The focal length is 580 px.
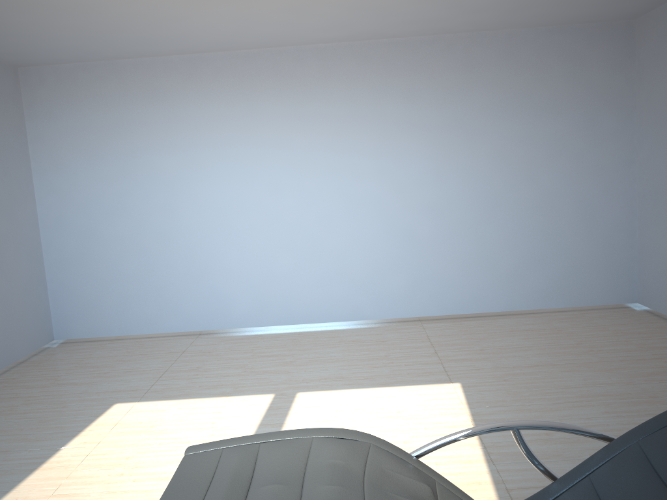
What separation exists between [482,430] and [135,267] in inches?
194

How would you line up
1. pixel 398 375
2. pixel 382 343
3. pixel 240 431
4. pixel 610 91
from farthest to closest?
pixel 610 91
pixel 382 343
pixel 398 375
pixel 240 431

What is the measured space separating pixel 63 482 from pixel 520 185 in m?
4.85

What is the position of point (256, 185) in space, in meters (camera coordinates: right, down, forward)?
(-0.81, -0.68, 6.06)

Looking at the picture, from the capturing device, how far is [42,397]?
15.2 ft

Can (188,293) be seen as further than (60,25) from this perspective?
Yes

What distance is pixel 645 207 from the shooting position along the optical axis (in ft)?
19.1

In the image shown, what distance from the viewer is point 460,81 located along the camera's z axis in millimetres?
5882

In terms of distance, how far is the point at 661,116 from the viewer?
17.8ft

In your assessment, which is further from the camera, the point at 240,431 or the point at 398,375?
the point at 398,375

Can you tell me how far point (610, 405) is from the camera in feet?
12.3

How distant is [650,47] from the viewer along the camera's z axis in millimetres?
5539

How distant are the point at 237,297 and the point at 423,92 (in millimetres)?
2897

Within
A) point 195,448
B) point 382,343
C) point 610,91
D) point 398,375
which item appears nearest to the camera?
point 195,448

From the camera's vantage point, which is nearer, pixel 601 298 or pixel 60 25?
pixel 60 25

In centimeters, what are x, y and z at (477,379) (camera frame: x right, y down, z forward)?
(109, 98, 435)

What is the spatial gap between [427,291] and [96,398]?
11.1 ft

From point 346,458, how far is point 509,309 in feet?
15.4

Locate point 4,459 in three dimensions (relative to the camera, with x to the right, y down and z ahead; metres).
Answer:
(-2.03, 1.30, 3.56)

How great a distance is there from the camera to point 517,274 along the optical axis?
612 cm

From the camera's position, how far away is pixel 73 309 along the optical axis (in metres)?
6.27

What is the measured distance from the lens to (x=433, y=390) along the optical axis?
13.7 feet

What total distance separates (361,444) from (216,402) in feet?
8.34
